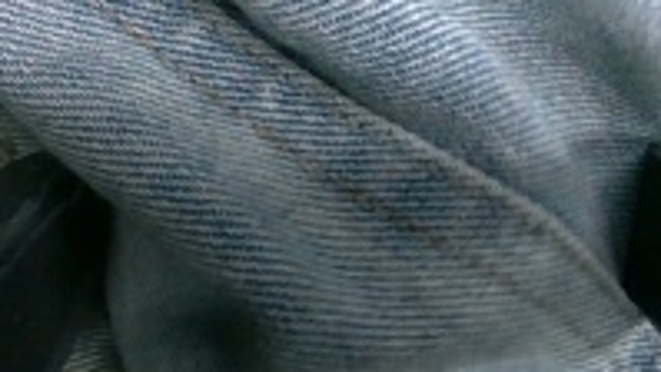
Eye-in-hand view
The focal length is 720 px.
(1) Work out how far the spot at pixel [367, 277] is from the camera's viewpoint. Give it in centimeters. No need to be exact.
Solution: The z-distance from the camera to the spot at pixel [367, 277] is 10 centimeters.
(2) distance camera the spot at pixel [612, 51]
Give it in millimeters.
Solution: Seen from the camera, the spot at pixel [612, 51] lies at a depth of 99 millimeters.
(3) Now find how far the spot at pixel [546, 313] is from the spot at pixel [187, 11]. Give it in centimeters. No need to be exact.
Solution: The distance separating the spot at pixel [187, 11] and the spot at pixel [546, 313] is roughly 7 centimeters.
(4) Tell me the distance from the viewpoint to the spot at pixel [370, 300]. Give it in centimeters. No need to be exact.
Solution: The estimated depth of the spot at pixel [370, 300] from the camera is 10 centimeters.
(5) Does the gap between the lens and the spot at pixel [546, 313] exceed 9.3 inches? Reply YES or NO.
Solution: NO.
